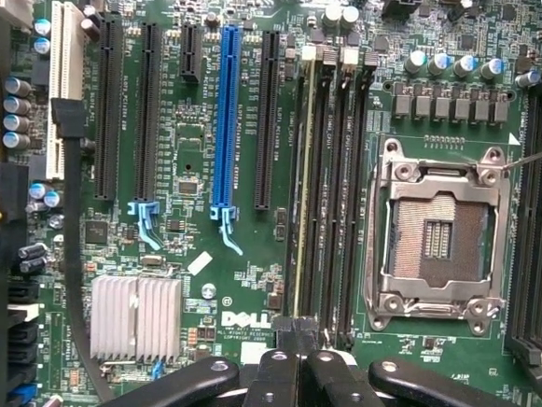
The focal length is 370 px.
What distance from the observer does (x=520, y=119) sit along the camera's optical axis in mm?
196

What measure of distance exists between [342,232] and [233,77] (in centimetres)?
9.8

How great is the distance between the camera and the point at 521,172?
19.7 centimetres

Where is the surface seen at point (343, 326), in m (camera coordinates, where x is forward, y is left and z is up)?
(0.195, -0.039, -0.066)

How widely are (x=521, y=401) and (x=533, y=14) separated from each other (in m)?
0.21

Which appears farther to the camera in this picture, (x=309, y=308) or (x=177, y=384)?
(x=309, y=308)

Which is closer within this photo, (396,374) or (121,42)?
(396,374)

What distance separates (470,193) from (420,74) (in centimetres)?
6.9

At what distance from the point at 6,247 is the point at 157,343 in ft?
0.29

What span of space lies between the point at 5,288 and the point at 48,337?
4.2 cm

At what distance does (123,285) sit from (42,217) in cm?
5.8

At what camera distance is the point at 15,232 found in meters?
0.18

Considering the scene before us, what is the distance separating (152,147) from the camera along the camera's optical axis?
191 mm

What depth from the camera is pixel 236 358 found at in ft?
0.65

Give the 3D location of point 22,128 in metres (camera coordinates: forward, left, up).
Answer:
(0.189, 0.128, 0.039)

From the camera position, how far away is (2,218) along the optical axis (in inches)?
6.71

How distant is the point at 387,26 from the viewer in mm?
194

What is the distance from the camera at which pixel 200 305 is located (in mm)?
198

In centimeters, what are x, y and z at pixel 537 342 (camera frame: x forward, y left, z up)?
(19.2, -14.2, -7.4)

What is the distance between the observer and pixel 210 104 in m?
0.19

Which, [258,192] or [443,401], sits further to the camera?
[258,192]
